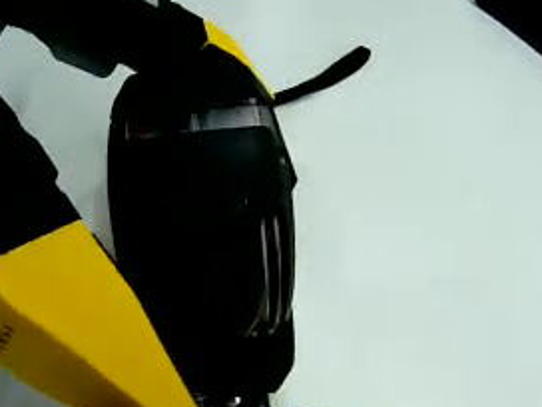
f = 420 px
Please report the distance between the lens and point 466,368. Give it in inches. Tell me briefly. Looking through the camera, point 466,368 is about 5.7 in away.
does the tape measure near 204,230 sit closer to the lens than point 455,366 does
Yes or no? Yes
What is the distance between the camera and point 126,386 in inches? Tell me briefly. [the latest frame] The distance from the camera to point 126,386 is 2.6 in.
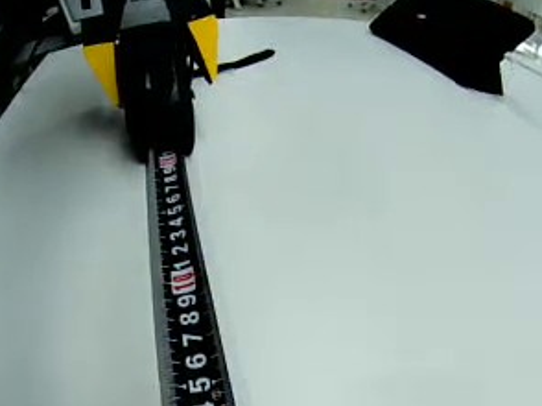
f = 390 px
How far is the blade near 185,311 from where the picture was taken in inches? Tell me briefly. The depth of the blade near 185,311 is 6.0 in.
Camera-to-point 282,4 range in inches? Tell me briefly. The picture puts point 282,4 at a depth of 140.8 in.
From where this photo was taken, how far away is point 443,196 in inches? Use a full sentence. From where the picture was taken, point 443,196 is about 9.3 in away.
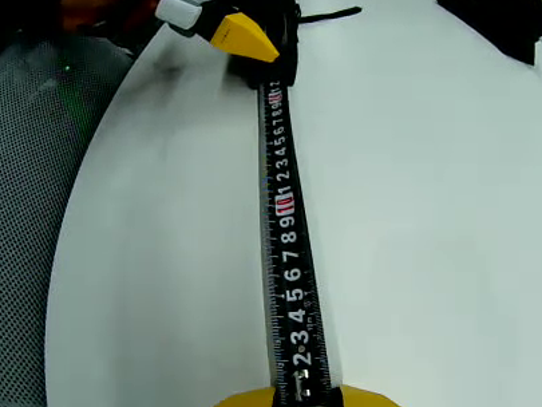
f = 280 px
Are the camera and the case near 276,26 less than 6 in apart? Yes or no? No
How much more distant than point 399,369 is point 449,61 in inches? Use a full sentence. Relative to the camera, point 449,61 is deeper than point 399,369 by 5.1 in.
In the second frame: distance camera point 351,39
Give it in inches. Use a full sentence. The distance between the camera and point 351,39 comes out to 19.2 in.
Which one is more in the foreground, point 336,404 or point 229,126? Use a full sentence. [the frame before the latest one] Comparing how far point 336,404 and point 229,126 are from the camera, the nearer is point 336,404.
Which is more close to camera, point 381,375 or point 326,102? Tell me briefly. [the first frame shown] Depth-wise, of point 381,375 and point 326,102, the nearer is point 381,375.
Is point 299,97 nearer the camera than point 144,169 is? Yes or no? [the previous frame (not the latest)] No
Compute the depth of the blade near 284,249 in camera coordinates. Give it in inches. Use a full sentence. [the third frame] The estimated depth of the blade near 284,249 from the camera is 5.4 in.
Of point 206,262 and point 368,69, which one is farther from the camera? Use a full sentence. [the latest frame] Out of point 368,69 and point 206,262, the one further from the camera is point 368,69.
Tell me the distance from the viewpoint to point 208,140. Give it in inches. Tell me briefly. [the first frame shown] Point 208,140 appears at a camera distance of 3.6 in.
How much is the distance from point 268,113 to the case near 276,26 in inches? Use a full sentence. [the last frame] As the crow flies, point 268,113 to the case near 276,26 is 3.1 in.
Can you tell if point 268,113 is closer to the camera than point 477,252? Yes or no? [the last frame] No
